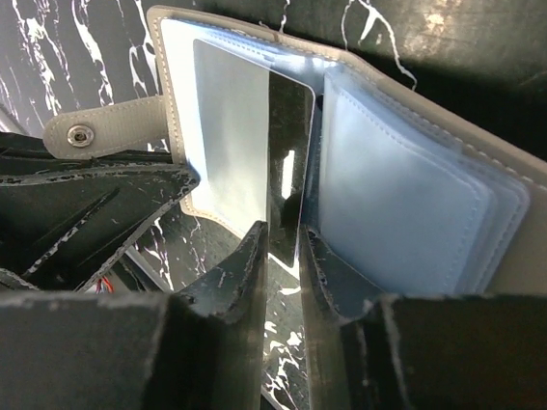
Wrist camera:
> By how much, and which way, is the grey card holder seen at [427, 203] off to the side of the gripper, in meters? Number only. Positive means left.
-0.034
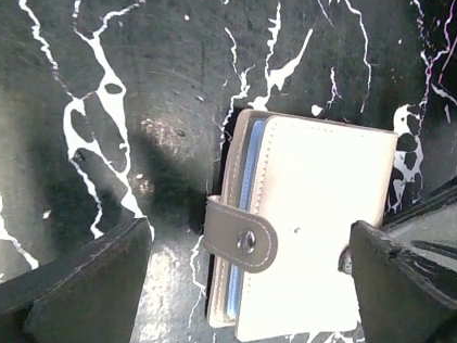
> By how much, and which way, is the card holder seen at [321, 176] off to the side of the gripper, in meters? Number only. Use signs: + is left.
-0.033
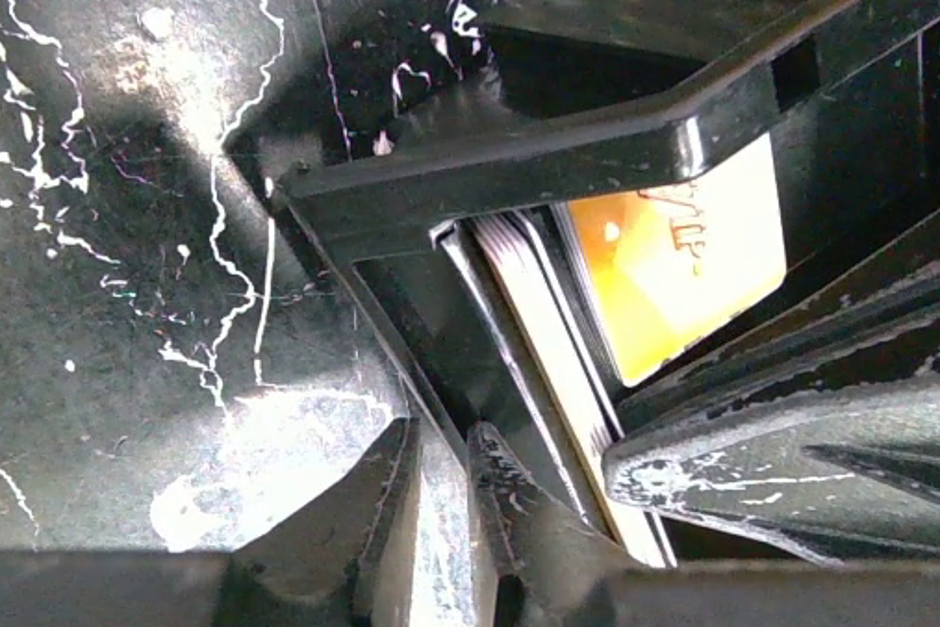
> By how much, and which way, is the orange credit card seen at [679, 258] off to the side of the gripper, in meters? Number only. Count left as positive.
-0.058
